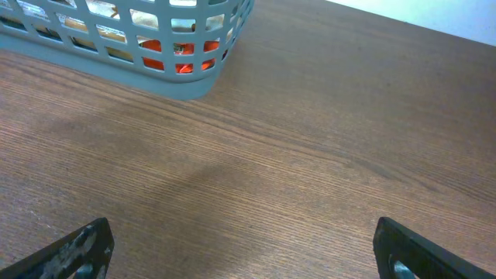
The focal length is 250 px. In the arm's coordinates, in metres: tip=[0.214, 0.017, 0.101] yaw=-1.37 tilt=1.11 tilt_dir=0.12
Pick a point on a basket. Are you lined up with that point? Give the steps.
Basket: pixel (164, 56)
Spot straight below the gripper: below the picture
Offset right in the picture ≈ -0.067 m
Offset up in the picture ≈ 0.164 m
Picture right, in the arm's axes = (cos(yaw), sin(yaw)) = (cos(-1.37), sin(-1.37)) = (0.199, -0.980)
Picture up, in the arm's axes = (-sin(yaw), cos(yaw)) = (0.980, 0.199)
Move = offset right · picture right + offset up · picture up = -0.067 · (0.199, -0.980) + 0.164 · (0.980, 0.199) = (0.147, 0.098) m
Target = tip + move = (0.214, 0.017) + (0.147, 0.098) = (0.361, 0.115) m
Length of the move = √(0.147² + 0.098²) = 0.177 m
Lined up (within 0.02 m)? 0.177 ≥ 0.02, so no
